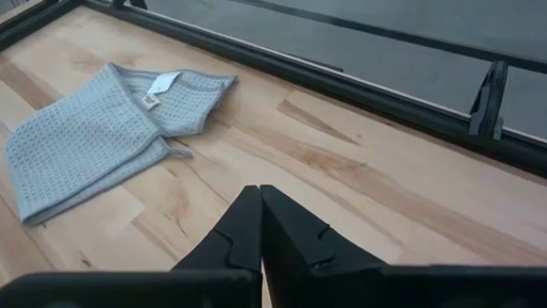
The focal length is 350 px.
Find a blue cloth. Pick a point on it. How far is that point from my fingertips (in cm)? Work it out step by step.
Where the fingertips would meet: at (256, 197), depth ~ 10.9 cm
Blue cloth: at (112, 136), depth ~ 40.8 cm
Forward = object depth - fingertip depth = 40.8 - 10.9 = 29.9 cm
Right of the fingertips ~ -14.2 cm
Down from the fingertips ~ -2.1 cm
Total distance = sqrt(forward**2 + right**2 + down**2) = sqrt(29.9**2 + (-14.2)**2 + (-2.1)**2) = 33.2 cm
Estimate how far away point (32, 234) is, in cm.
35.1
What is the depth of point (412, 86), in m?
1.559
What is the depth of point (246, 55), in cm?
46.3
